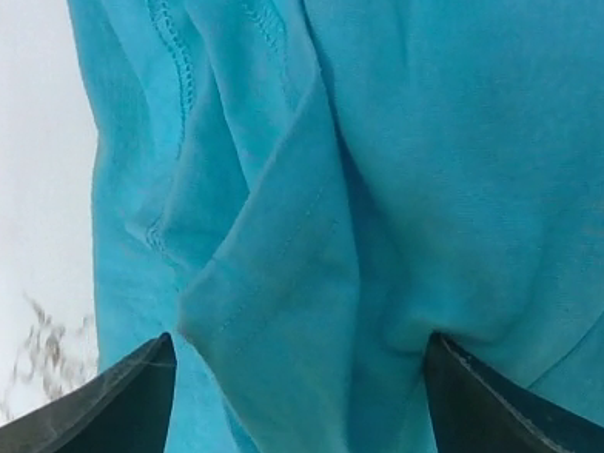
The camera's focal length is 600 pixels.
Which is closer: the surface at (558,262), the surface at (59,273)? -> the surface at (558,262)
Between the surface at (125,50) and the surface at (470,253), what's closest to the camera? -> the surface at (470,253)
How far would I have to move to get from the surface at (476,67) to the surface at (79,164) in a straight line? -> 0.128 m
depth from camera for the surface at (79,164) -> 0.196 m
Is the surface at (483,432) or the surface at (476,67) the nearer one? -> the surface at (483,432)
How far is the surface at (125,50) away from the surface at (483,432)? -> 0.126 m
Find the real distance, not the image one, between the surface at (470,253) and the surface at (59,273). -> 0.141 m
